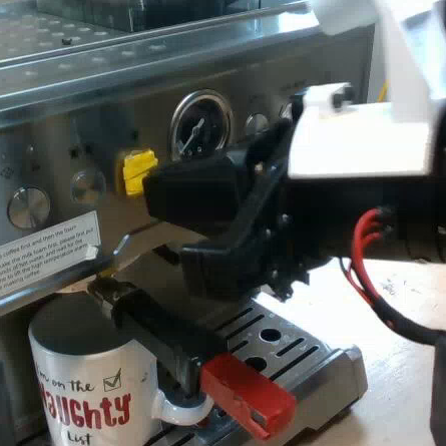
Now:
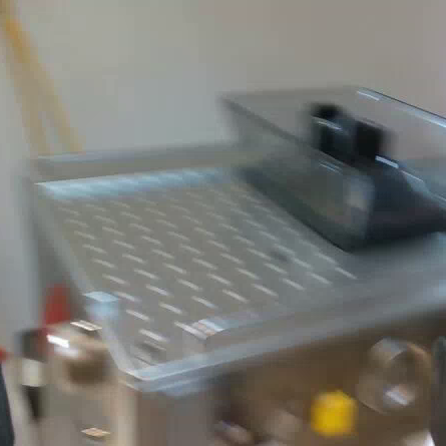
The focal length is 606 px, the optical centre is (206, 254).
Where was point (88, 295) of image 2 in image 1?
out of view
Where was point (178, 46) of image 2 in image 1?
out of view
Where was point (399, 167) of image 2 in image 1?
out of view
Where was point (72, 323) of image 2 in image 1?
out of view
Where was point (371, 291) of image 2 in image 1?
[165, 47]
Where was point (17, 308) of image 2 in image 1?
out of view
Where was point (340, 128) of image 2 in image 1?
out of view
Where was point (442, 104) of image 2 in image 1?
out of view
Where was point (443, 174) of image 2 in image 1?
out of view
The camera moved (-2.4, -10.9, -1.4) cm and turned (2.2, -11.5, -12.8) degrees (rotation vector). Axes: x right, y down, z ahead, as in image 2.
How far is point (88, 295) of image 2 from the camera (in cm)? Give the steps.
In image 1: out of view, so can't triangulate
Depth ≈ 30.5 cm
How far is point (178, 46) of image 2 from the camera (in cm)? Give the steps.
In image 1: out of view, so can't triangulate
Depth ≈ 75.2 cm
